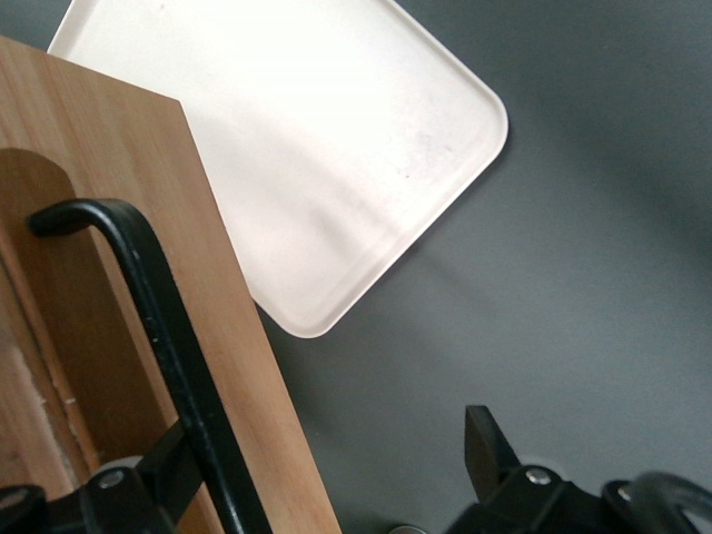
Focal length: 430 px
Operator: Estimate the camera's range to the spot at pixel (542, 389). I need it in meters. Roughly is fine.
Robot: 0.36m
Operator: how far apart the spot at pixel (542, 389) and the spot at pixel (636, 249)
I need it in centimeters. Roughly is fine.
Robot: 14cm
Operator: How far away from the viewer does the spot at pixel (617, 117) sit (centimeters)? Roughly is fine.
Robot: 31cm
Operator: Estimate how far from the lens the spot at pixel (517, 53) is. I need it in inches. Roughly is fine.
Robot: 13in
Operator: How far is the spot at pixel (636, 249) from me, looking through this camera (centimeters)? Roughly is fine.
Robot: 33cm
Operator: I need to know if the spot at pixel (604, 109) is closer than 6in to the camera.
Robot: nope
